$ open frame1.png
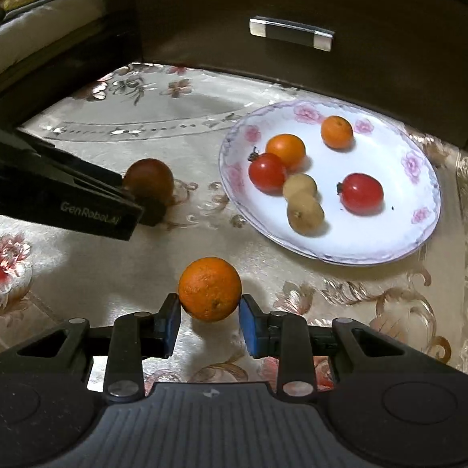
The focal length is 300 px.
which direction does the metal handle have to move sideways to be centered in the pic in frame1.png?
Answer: left
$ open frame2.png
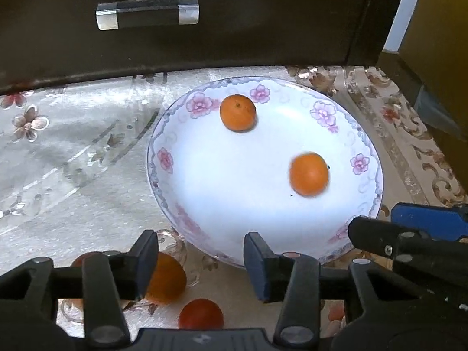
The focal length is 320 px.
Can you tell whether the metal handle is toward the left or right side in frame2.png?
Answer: left
